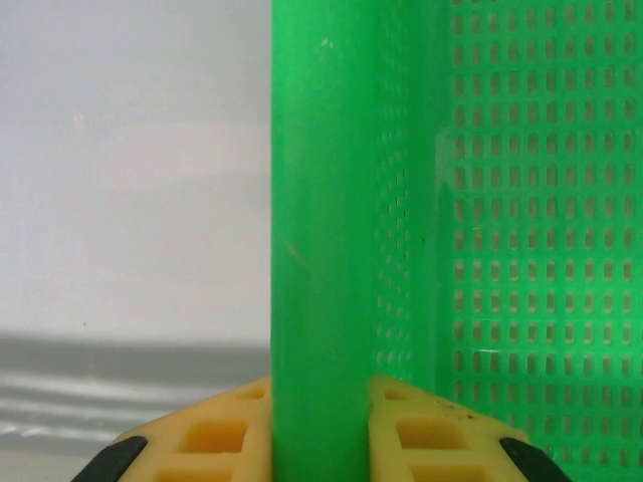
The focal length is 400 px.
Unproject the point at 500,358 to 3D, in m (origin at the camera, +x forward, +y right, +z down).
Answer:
(0.138, 0.063, 0.040)

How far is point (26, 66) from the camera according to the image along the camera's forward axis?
0.173 metres

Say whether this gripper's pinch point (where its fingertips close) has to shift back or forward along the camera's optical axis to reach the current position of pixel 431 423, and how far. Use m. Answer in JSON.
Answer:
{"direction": "back", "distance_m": 0.024}

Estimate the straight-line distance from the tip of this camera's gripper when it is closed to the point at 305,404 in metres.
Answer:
0.034

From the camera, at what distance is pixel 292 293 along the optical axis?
6.0cm

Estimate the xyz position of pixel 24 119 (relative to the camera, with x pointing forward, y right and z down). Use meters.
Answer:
(0.174, -0.132, -0.056)

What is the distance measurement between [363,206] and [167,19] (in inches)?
6.06

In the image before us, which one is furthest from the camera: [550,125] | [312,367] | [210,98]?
[210,98]

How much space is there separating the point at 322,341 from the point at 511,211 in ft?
0.336

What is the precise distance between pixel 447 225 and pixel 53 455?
19.5 cm

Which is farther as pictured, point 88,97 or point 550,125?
point 88,97

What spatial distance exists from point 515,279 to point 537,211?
0.024m

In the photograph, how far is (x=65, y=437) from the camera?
0.173m

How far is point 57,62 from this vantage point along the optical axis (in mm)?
171

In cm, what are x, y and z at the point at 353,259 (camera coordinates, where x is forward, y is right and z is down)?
(6.0, 0.5, 0.2)

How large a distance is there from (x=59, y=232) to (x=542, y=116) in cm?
19.8

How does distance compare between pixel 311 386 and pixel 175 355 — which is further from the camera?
pixel 175 355

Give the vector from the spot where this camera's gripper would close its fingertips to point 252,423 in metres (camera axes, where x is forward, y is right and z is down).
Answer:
(-0.024, -0.013, -0.004)

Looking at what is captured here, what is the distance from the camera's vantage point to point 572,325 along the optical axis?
134mm

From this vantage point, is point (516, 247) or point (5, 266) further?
point (5, 266)

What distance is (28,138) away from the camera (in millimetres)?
174

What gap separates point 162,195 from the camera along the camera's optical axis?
6.53 inches

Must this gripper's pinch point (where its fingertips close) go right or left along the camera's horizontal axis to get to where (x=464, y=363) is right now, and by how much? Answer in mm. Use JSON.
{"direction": "right", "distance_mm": 50}

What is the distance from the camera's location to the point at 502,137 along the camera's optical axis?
0.133 m

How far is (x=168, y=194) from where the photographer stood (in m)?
0.166

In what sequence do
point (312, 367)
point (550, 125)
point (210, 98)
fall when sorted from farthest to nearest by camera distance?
point (210, 98), point (550, 125), point (312, 367)
